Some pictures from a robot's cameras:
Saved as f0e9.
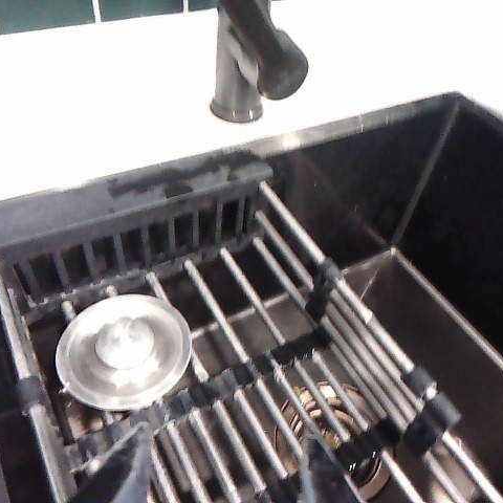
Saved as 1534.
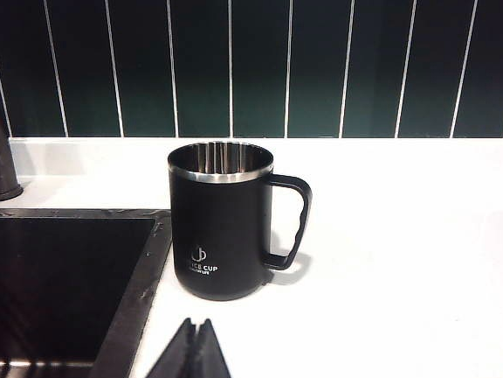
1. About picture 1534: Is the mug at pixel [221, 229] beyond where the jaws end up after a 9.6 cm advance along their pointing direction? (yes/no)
yes
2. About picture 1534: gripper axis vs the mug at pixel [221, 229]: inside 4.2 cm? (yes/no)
no
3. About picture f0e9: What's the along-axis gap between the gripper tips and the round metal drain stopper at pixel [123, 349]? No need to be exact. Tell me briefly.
17 cm ahead.
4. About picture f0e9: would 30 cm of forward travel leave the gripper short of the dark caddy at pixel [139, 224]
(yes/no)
no
